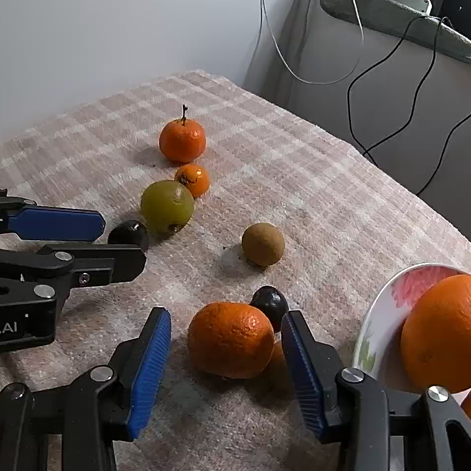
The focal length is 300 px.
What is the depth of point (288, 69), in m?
0.552
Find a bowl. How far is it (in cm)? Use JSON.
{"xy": [377, 347], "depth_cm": 13.1}
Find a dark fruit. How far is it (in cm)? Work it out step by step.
Pixel: (129, 233)
Opposite edges: (113, 229), (148, 237)
Apparent size = √((148 - 113)² + (237 - 229)²) = 36 px
Real size ≈ 2.1 cm
Distance from the camera = focal length × real size / apparent size = 300 × 2.1 / 36 = 17.5 cm
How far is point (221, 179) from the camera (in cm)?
23.3
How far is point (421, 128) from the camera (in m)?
0.419
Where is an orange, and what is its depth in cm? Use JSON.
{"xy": [456, 330], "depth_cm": 10.3}
